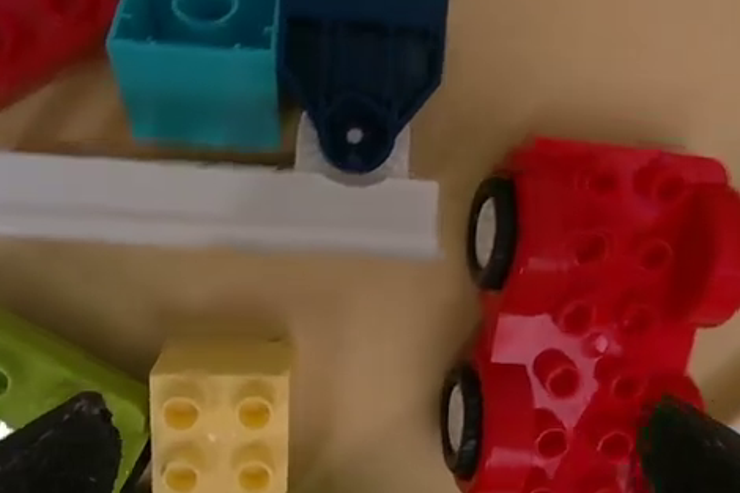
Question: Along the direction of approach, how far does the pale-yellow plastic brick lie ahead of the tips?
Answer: 3.6 cm

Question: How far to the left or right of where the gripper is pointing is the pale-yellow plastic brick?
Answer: left 3.7 cm

